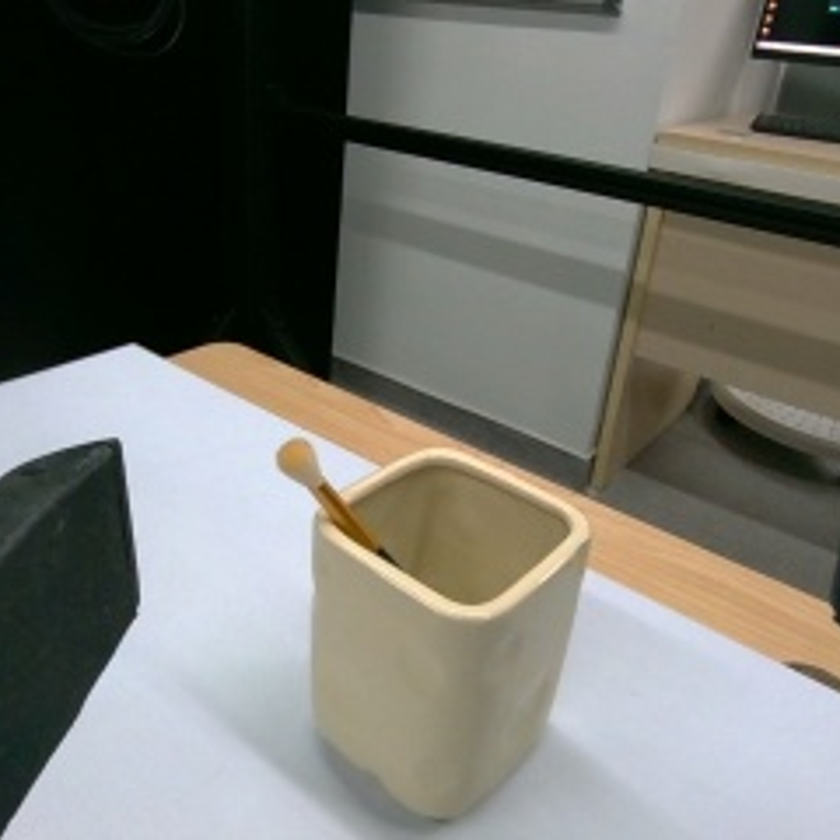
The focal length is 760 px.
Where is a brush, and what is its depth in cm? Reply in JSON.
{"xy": [299, 463], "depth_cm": 24.7}
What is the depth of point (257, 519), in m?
0.440
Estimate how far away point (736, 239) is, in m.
1.302
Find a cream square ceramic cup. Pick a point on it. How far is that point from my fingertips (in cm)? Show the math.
Where the fingertips would meet: pixel (478, 463), depth ≈ 11.2 cm
Cream square ceramic cup: pixel (439, 631), depth ≈ 23.1 cm
Forward = object depth - fingertip depth = 23.1 - 11.2 = 11.9 cm
Right of the fingertips ≈ -0.2 cm
Down from the fingertips ≈ 5.8 cm
Distance = sqrt(forward^2 + right^2 + down^2) = sqrt(11.9^2 + (-0.2)^2 + 5.8^2) = 13.2 cm
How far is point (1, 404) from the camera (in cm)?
53.5
